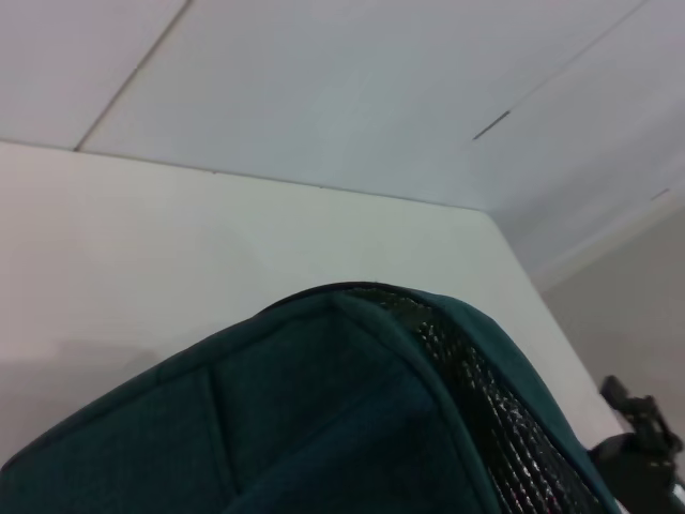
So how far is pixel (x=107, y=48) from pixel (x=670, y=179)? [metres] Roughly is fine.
About 1.09 meters

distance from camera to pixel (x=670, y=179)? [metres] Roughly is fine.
About 1.17 meters

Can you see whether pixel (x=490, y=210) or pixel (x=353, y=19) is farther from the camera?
Pixel (x=490, y=210)

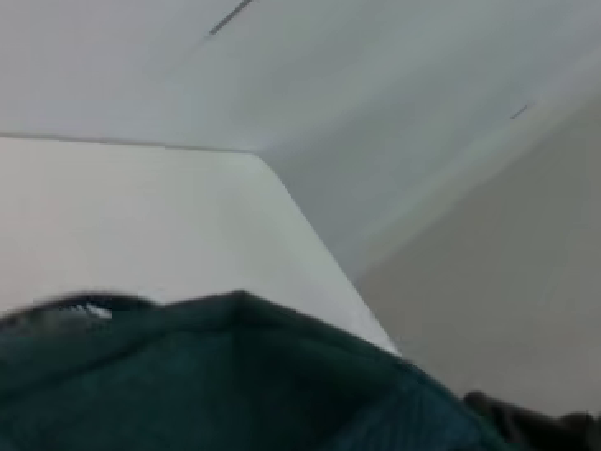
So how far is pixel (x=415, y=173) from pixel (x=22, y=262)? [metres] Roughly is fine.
About 0.79 meters

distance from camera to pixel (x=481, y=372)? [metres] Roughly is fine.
About 1.66 meters

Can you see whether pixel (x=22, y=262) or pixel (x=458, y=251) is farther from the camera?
Pixel (x=458, y=251)

